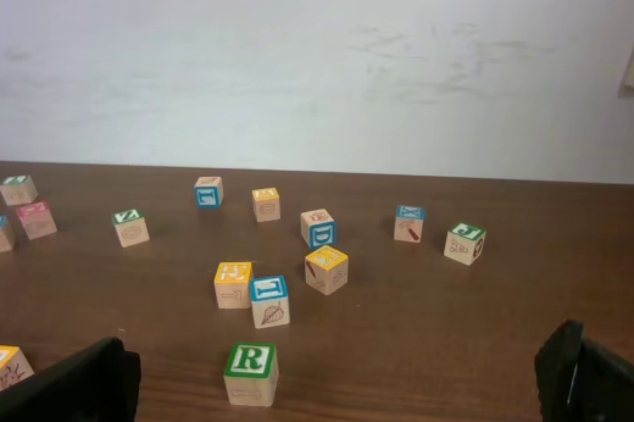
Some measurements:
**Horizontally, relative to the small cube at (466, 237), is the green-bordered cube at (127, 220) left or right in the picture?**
left

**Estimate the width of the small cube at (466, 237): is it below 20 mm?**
no

